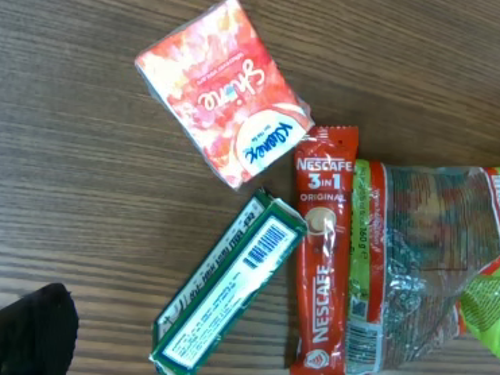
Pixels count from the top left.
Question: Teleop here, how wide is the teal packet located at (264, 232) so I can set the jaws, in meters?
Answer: 0.031

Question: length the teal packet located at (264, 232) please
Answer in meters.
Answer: 0.099

